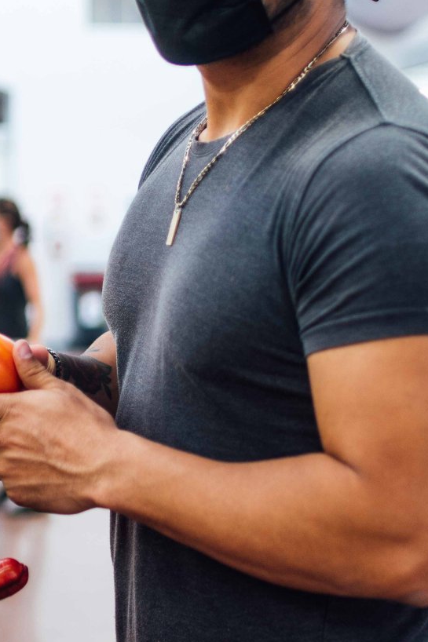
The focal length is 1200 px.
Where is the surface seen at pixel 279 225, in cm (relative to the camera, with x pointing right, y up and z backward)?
(6, 9, -117)

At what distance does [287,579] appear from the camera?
1.17 meters

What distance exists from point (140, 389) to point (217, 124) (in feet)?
1.07

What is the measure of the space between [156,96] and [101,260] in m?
1.89

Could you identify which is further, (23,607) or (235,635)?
(23,607)

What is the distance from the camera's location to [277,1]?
1.30 meters

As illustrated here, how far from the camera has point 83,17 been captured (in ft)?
40.8

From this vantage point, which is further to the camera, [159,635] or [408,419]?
[159,635]

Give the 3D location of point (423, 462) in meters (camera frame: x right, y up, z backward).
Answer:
(0.18, -0.12, -1.07)

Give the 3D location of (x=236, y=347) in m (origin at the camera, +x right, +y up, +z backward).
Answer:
(0.02, -0.03, -1.19)

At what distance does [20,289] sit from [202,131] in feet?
16.9

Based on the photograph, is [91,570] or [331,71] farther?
[91,570]

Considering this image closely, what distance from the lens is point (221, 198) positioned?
4.16 ft

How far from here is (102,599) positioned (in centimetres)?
445

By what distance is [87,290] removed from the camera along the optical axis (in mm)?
12262

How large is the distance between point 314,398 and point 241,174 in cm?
27

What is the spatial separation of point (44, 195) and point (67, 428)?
1158cm

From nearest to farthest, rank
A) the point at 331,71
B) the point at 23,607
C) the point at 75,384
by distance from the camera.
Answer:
the point at 331,71 → the point at 75,384 → the point at 23,607

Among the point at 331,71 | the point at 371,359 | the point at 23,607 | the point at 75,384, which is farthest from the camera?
the point at 23,607

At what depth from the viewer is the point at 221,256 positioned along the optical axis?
3.97ft

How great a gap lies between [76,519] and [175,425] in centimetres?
482

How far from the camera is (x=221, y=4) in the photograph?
1312mm

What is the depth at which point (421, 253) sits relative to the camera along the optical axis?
41.9 inches
